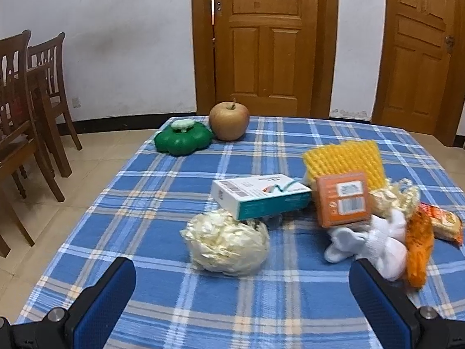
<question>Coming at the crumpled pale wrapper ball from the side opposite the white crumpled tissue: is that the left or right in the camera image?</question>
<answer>Left.</answer>
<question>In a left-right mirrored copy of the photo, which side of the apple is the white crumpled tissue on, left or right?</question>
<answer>Left.</answer>
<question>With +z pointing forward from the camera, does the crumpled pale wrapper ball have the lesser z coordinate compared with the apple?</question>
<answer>Yes.</answer>
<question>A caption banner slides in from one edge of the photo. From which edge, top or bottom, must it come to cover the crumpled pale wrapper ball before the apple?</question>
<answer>Bottom.</answer>
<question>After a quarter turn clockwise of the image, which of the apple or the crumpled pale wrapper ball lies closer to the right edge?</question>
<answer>The apple.</answer>
